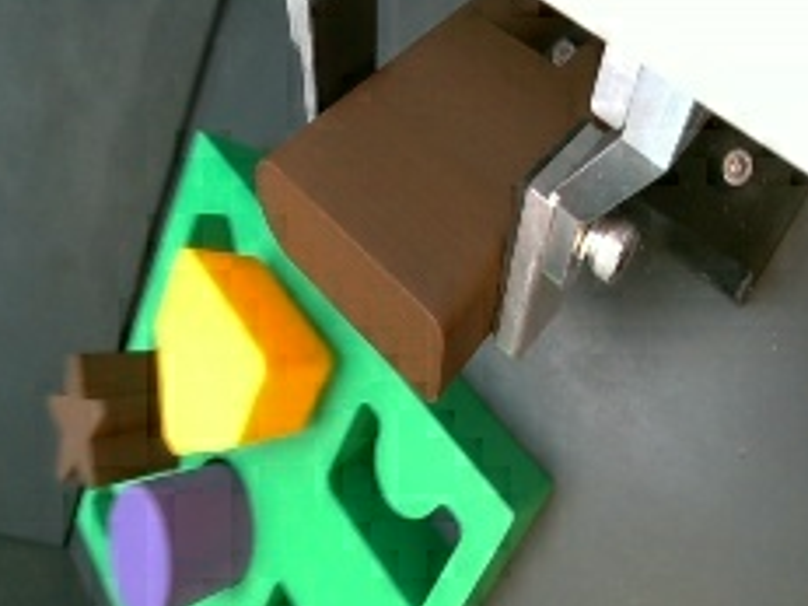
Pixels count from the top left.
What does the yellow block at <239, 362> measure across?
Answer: 74 millimeters.
